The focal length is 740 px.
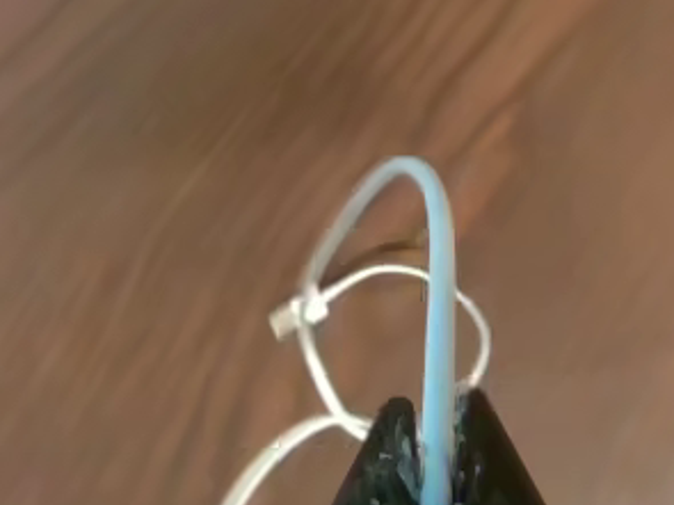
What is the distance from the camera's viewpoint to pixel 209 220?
0.36 m

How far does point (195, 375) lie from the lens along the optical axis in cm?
34.6

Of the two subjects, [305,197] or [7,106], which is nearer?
[305,197]

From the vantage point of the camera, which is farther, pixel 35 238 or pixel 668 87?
pixel 35 238

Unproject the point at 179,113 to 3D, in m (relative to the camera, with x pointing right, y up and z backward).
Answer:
(-0.076, 0.069, -0.372)

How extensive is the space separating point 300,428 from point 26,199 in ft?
0.58

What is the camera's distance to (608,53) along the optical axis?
0.33 m

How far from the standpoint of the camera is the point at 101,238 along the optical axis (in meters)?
0.37

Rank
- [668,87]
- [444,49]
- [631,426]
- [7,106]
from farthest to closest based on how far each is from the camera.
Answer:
[7,106] → [444,49] → [668,87] → [631,426]

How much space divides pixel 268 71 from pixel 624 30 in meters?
0.17

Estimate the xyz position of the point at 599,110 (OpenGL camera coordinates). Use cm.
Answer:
(12.2, 6.6, -33.0)

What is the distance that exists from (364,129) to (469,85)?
2.14 inches

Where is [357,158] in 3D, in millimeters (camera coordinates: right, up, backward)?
(11, 45, -350)

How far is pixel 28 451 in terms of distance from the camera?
1.161ft

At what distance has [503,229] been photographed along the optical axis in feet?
1.08

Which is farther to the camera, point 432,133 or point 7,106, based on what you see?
point 7,106

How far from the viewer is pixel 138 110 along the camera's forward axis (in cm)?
37.6

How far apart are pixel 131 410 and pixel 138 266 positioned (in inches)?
2.56

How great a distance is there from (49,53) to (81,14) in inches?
1.02

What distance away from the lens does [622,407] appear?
0.31 m

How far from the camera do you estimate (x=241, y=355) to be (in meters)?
0.34

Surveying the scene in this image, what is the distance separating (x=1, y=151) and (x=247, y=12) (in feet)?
0.46

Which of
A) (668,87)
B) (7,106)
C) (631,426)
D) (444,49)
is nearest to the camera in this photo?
(631,426)
